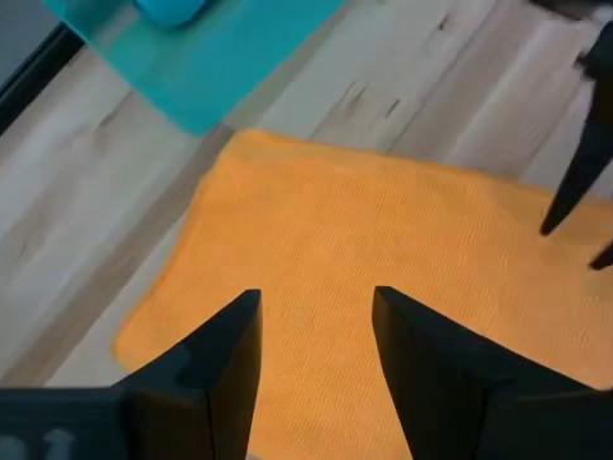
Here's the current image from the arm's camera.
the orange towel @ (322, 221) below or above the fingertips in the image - above
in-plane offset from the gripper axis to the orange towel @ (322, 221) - 2 cm right / 3 cm down
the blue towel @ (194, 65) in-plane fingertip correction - 8 cm left / 7 cm up
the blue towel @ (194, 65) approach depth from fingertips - 30 cm
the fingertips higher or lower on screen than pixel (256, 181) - lower
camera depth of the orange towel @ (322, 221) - 28 cm
